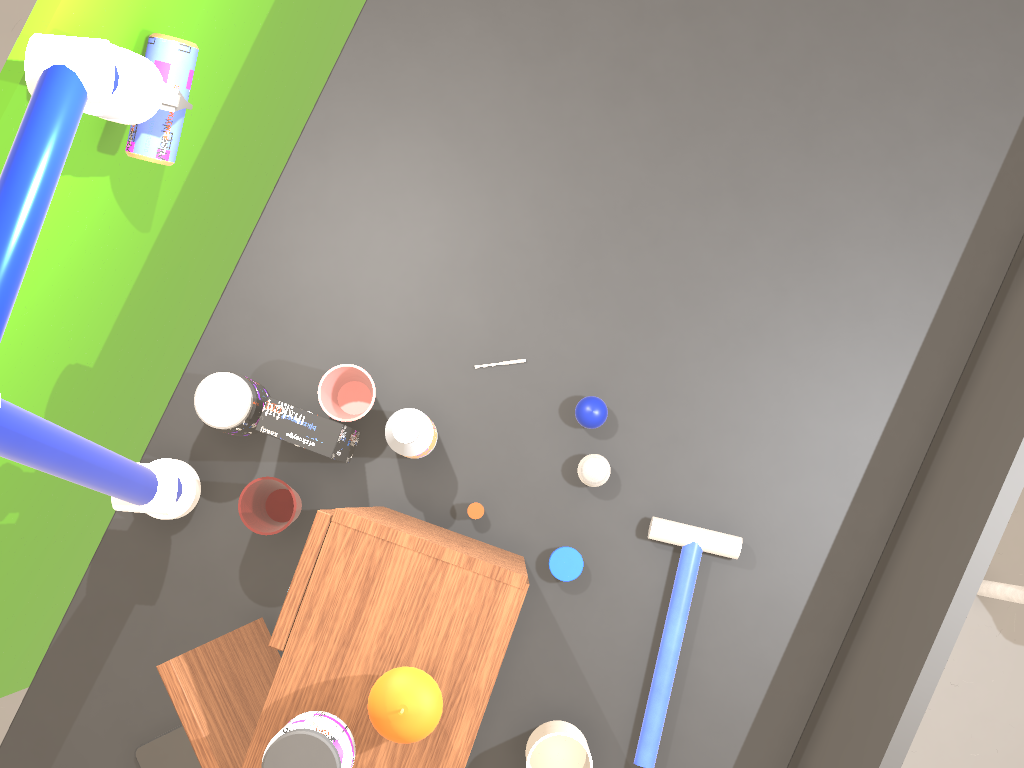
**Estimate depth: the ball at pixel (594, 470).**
1.66 m.

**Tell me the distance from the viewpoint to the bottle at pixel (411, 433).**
1.56 m.

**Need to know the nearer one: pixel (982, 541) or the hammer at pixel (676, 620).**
Pixel (982, 541).

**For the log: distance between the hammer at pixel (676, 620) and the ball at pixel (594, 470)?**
0.20 m.

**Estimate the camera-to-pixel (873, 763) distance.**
1.42 m.

